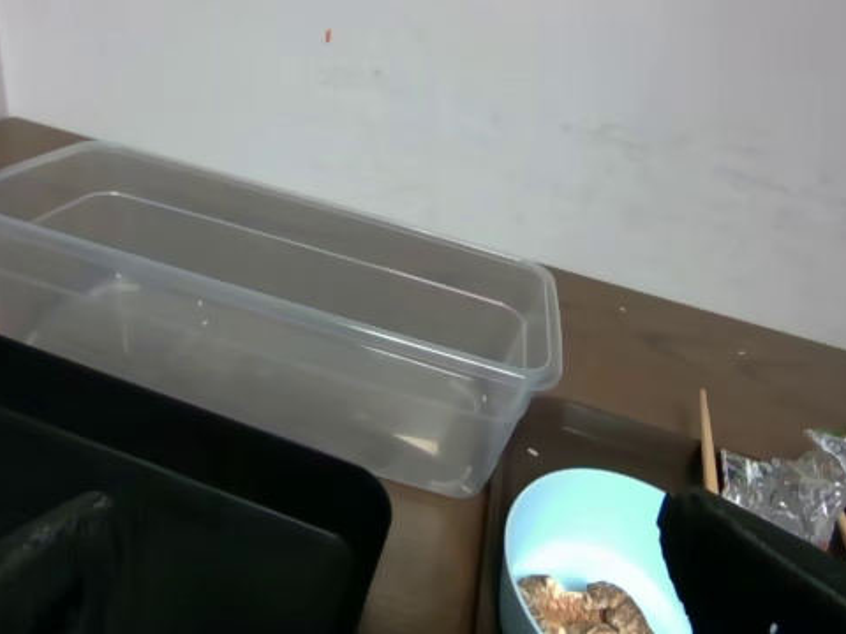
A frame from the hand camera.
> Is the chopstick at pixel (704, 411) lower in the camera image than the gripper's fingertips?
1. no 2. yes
1
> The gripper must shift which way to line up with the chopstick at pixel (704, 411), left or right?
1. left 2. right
2
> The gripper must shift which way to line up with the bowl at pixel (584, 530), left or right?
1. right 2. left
1
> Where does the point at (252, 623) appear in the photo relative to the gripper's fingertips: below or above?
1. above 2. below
2
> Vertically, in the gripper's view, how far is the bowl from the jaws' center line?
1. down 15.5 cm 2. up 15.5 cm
1
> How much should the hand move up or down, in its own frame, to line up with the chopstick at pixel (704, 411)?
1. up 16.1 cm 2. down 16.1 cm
2
